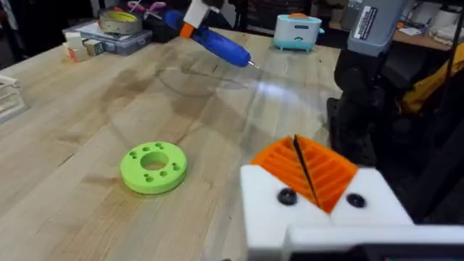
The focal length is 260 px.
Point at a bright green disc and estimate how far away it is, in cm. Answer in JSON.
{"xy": [154, 163], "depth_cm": 38.0}
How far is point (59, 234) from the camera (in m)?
0.29
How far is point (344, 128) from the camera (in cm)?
47.5
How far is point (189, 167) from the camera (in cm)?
38.8
